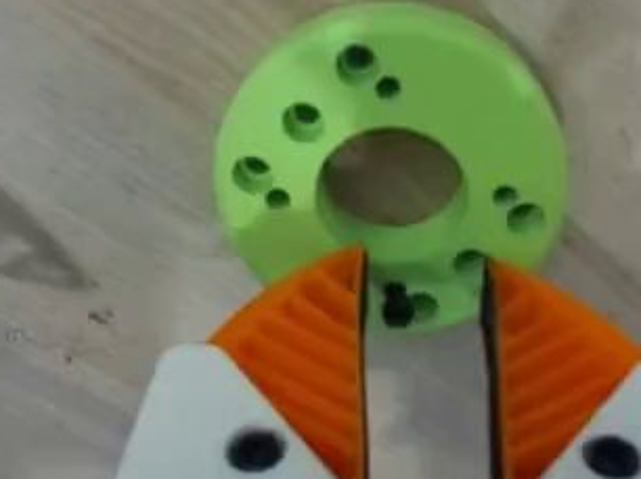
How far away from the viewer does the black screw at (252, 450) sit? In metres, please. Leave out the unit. 0.097
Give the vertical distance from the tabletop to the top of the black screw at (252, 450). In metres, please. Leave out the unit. 0.122
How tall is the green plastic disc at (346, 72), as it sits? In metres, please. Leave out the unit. 0.023
